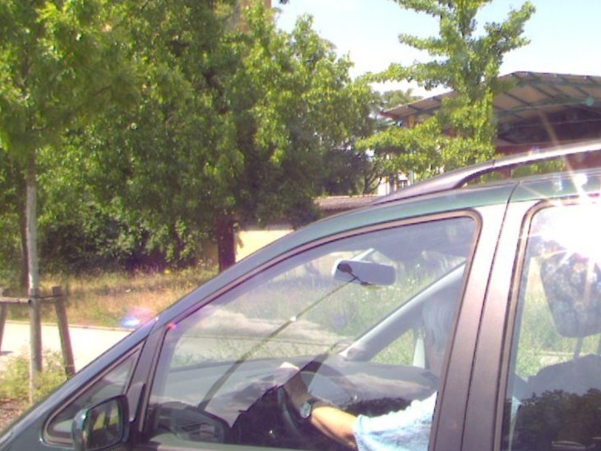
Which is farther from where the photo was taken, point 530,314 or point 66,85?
point 66,85

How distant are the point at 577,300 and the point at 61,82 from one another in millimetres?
6707

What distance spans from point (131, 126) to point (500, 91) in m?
10.2

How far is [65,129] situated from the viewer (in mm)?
8553

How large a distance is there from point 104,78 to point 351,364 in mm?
5767

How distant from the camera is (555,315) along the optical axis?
1.62 metres

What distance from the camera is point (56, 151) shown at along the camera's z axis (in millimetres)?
9224

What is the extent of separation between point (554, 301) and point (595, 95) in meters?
47.2

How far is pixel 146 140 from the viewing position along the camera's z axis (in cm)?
1980

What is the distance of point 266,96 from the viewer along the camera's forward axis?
1980 centimetres

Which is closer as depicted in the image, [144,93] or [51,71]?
[51,71]

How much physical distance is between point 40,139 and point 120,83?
108 cm

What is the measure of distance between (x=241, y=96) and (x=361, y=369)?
19045 millimetres

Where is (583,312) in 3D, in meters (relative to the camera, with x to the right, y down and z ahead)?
(0.59, 0.17, 1.65)

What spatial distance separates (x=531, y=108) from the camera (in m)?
42.7

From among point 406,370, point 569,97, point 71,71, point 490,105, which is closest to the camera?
point 406,370

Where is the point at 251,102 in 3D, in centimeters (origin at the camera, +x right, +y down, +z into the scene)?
(-118, -305, 2155)

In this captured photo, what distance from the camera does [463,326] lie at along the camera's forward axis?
193cm

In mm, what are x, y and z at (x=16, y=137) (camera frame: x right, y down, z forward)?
(-2534, -749, 7710)

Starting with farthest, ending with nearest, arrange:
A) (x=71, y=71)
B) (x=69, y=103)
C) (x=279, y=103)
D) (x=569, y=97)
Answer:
(x=569, y=97) > (x=279, y=103) > (x=69, y=103) > (x=71, y=71)

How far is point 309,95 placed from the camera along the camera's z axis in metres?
17.2

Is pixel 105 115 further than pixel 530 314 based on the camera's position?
Yes

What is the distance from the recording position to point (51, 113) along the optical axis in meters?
8.15
